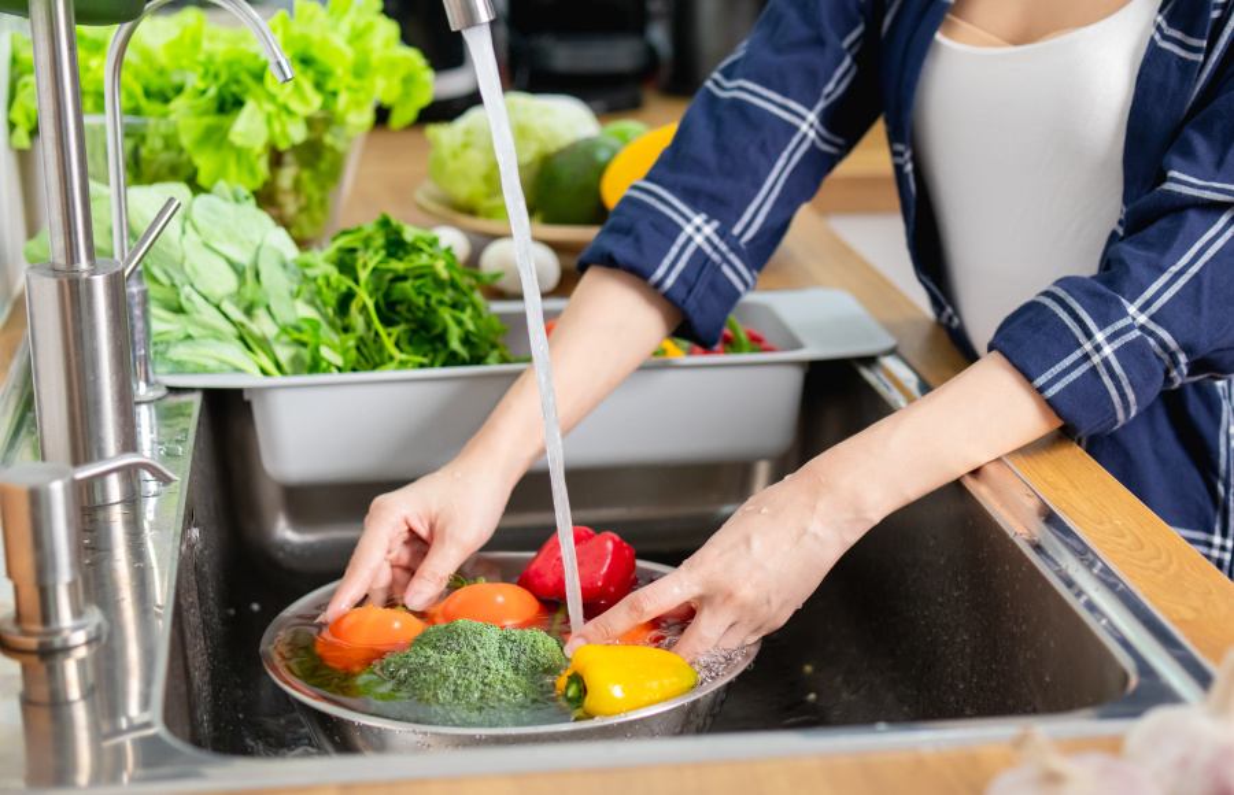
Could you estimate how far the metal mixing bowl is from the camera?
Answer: In camera coordinates, the metal mixing bowl has a depth of 94.4 cm.
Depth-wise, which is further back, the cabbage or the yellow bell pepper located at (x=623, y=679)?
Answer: Of the cabbage and the yellow bell pepper located at (x=623, y=679), the one sitting further away is the cabbage.
